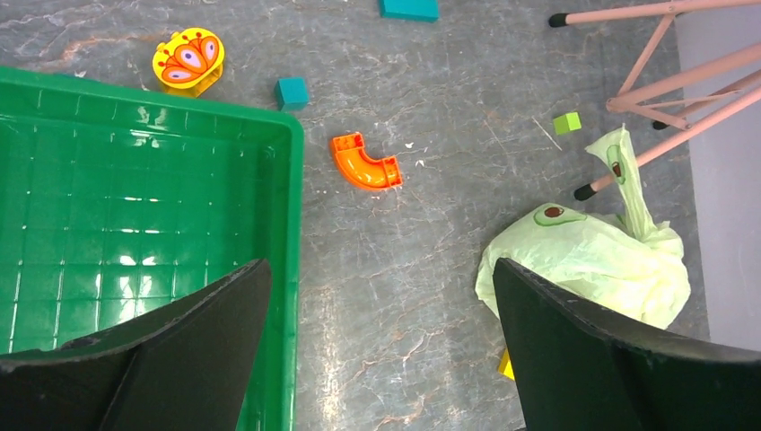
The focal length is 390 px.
Operator: If one arm comes in from the left edge of the photo and another from the right, which arm is nearer to the yellow flower-patterned toy, left or right?
Robot: left
Operator: A puck slides from the yellow flower-patterned toy horizontally toward the right border of the image. Will it go over the image's central vertical line?
Robot: yes
